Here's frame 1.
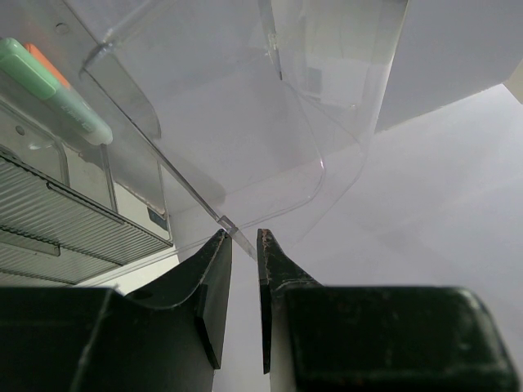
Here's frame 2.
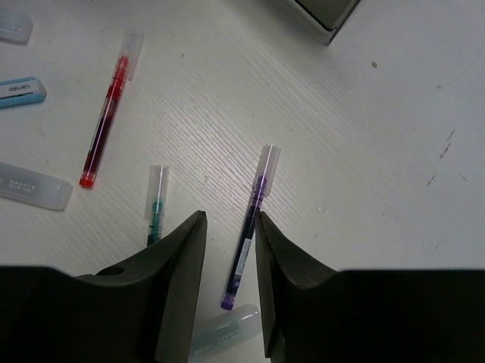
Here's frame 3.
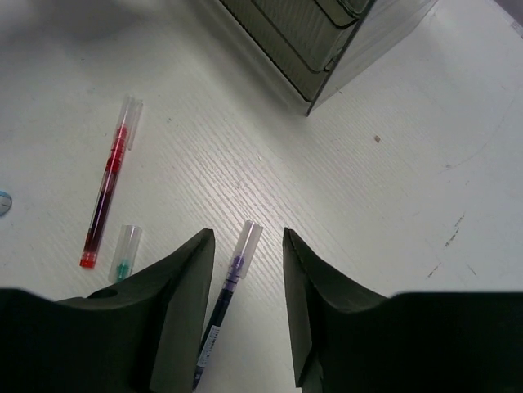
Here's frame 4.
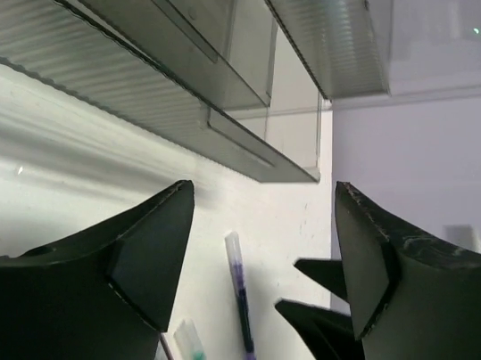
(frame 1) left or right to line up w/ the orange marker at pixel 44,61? left
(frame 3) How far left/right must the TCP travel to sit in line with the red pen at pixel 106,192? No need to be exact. 0.11 meters to the left
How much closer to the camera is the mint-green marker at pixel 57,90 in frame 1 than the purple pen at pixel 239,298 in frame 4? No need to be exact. 0.07 meters
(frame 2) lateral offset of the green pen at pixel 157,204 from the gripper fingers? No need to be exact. 0.06 meters to the left
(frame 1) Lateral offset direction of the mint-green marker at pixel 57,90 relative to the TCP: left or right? left
